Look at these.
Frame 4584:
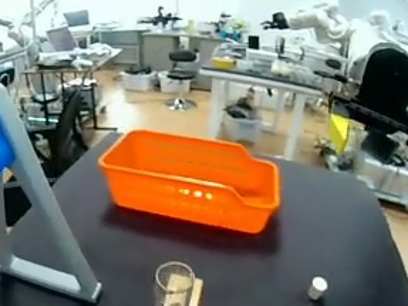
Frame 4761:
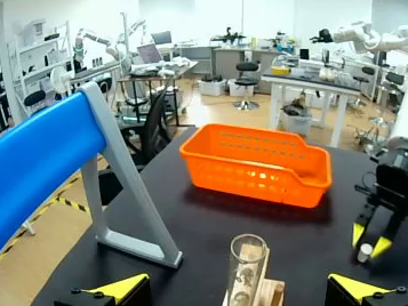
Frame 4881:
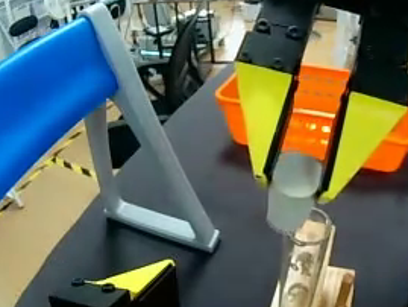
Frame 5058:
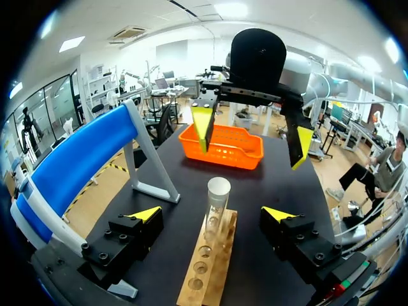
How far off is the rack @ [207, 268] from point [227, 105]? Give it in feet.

About 13.2 feet

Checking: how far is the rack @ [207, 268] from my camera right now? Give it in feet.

About 0.7 feet

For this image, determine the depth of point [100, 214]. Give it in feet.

About 3.3 feet

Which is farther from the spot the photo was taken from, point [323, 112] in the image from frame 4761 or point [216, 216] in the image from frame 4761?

Point [323, 112] in the image from frame 4761

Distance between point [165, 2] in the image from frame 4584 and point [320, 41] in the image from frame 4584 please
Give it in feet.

About 13.2 feet

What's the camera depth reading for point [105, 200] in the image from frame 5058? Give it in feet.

About 3.8 feet

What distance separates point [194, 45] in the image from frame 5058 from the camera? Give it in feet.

About 12.7 feet

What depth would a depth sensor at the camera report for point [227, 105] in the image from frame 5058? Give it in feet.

About 12.3 feet

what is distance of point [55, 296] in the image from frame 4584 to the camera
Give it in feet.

About 1.1 feet

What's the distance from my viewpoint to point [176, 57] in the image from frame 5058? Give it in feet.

About 14.3 feet

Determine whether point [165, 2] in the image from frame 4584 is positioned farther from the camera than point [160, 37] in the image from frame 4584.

Yes

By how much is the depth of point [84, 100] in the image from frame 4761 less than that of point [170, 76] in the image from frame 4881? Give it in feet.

2.5 feet

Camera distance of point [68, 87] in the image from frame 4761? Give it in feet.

About 8.2 feet

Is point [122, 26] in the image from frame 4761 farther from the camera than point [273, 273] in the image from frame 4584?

Yes

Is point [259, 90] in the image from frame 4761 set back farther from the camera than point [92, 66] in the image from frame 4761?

Yes

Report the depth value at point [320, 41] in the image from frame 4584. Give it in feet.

About 5.3 feet

